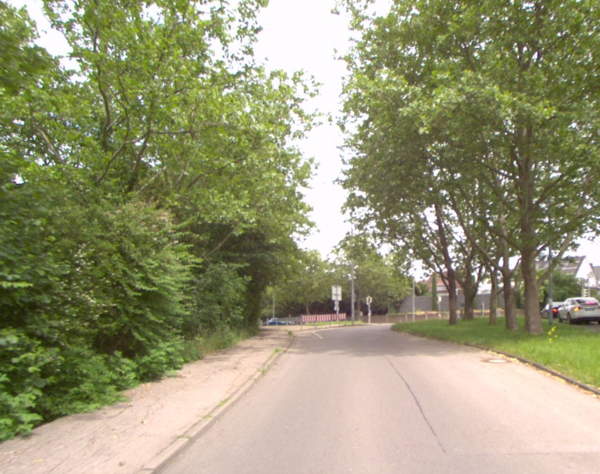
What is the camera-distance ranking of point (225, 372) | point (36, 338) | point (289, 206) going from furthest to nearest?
point (289, 206) → point (225, 372) → point (36, 338)

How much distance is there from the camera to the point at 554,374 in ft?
27.4

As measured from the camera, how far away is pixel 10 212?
5674mm

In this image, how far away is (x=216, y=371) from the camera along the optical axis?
1087cm

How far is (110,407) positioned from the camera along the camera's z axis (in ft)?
23.5

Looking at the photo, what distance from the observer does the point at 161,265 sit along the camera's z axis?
30.0 feet

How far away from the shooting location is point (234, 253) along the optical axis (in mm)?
26423

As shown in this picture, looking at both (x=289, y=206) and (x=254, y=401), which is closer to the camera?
(x=254, y=401)

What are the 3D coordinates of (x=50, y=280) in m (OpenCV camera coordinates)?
(-3.38, 0.65, 6.89)

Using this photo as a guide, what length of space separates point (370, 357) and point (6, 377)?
996cm

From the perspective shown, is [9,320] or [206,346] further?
[206,346]

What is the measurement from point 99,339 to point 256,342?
1286 centimetres

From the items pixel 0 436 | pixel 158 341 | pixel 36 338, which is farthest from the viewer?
pixel 158 341

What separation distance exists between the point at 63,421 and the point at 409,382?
5.87 m

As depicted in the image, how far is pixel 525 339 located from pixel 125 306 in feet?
43.8

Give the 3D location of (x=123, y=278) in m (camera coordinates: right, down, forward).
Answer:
(-2.90, 0.74, 8.21)

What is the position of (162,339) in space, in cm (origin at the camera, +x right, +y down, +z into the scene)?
(-283, 218, 994)

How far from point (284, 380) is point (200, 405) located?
112 inches

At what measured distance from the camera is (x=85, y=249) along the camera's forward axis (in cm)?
797

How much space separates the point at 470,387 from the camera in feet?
25.8

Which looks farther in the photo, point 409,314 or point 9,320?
point 409,314

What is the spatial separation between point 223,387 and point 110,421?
2.60 meters

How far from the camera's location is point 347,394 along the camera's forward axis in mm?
7920
